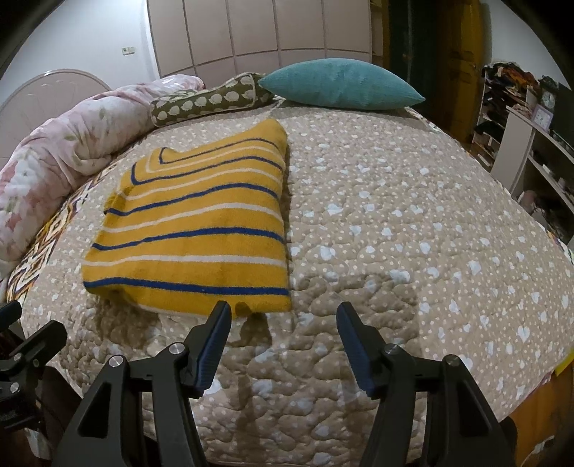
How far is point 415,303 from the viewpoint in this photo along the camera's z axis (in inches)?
5.80

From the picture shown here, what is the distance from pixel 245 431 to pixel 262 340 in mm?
69

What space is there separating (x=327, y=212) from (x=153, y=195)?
0.583 ft

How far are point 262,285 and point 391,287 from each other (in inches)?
3.99

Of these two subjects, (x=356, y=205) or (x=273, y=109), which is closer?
(x=356, y=205)

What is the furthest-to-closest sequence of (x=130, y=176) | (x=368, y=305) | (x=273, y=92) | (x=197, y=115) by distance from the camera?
1. (x=197, y=115)
2. (x=273, y=92)
3. (x=130, y=176)
4. (x=368, y=305)

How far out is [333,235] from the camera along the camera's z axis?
0.20 meters

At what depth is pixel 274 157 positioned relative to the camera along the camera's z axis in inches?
8.39

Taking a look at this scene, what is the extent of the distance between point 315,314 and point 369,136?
0.36m

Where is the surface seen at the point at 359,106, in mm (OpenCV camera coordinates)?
(193, -357, 455)

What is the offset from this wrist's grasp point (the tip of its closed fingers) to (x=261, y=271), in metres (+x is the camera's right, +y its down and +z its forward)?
(-0.016, -0.020, 0.018)

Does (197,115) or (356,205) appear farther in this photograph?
(197,115)

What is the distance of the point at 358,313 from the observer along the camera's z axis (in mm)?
151

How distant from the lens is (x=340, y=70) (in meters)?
0.41

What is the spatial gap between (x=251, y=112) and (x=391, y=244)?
530 millimetres

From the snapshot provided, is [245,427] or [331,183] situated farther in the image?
[331,183]

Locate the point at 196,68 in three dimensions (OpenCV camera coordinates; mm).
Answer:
(-864, -1774, 1523)

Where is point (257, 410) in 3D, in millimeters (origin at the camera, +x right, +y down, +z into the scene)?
(-17, 107, 115)

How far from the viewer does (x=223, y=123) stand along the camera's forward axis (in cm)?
49.8

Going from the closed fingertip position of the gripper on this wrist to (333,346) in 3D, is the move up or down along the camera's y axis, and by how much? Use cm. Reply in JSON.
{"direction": "down", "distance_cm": 3.1}

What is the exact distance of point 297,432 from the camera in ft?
0.35

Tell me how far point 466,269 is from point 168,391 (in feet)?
0.78

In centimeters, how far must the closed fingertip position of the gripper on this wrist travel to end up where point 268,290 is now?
2.0

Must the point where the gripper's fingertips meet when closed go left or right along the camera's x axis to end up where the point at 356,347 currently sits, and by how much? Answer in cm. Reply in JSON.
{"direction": "right", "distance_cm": 3.0}

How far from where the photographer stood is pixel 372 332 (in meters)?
0.09

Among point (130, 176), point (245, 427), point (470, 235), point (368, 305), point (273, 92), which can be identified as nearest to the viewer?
point (245, 427)

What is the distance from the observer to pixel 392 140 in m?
0.34
